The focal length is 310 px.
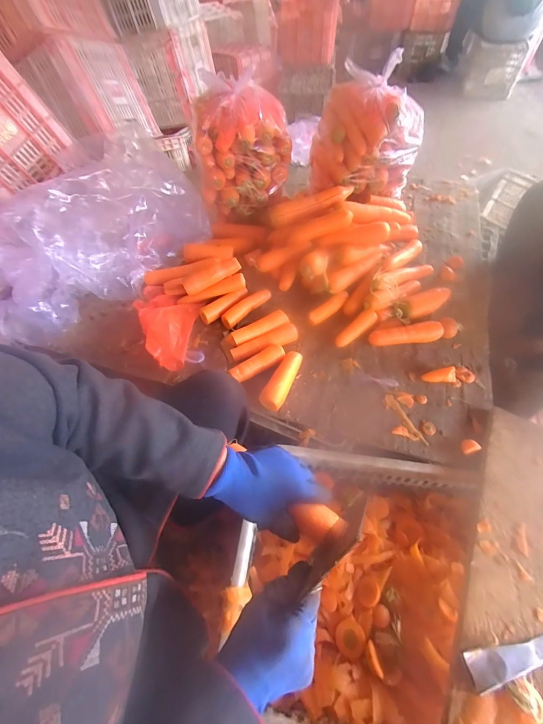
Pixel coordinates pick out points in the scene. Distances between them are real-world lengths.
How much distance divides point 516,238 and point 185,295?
0.881 meters

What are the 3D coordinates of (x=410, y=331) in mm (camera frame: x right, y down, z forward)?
(298, -65, 662)

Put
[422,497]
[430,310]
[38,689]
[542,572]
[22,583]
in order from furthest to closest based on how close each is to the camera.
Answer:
1. [430,310]
2. [422,497]
3. [542,572]
4. [22,583]
5. [38,689]

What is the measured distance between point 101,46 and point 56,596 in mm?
1446

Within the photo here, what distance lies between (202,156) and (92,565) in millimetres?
890

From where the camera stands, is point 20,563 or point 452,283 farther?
point 452,283

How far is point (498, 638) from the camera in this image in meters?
0.382

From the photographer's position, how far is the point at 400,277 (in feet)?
2.376

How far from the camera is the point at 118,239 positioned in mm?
806

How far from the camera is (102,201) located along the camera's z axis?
0.667 meters

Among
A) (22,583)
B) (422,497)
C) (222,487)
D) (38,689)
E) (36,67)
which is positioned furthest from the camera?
(36,67)

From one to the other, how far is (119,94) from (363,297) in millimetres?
1136

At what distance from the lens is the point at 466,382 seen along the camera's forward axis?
613mm

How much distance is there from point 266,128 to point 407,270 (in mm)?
483

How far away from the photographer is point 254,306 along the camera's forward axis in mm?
732

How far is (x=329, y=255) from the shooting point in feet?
2.384

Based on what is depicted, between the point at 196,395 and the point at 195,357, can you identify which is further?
the point at 195,357

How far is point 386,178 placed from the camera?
81.1 centimetres

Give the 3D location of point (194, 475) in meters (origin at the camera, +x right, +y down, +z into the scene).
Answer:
(-0.081, 0.120, 0.327)

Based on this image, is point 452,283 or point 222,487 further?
point 452,283

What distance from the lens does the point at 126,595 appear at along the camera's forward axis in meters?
0.226

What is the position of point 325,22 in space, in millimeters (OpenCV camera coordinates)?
(316, -1986, 1805)

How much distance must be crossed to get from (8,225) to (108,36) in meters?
0.847
